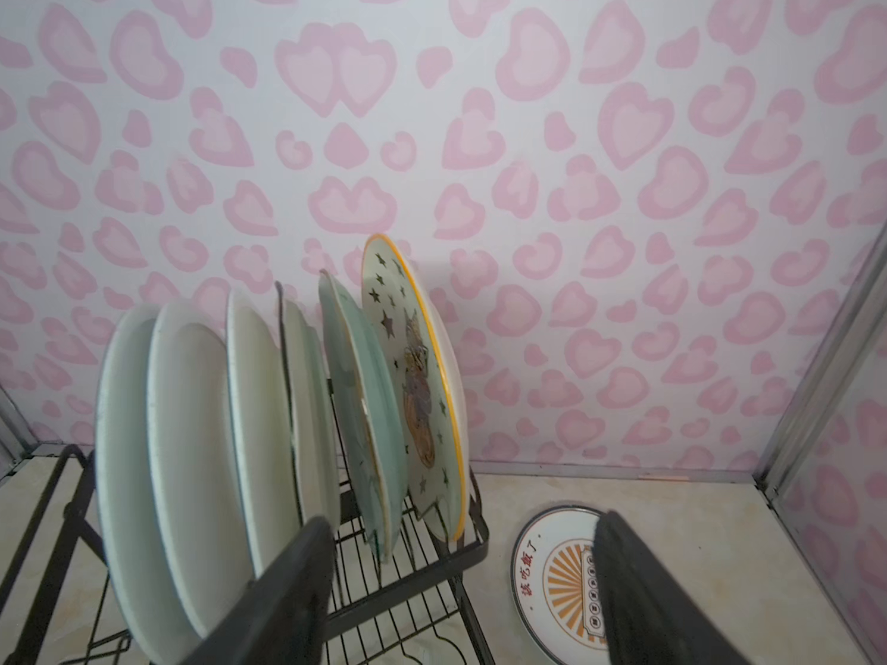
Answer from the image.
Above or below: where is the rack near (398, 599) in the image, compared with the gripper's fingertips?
Below
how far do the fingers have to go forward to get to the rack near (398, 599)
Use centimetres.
8.4 centimetres
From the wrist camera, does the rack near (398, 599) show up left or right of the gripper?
Left
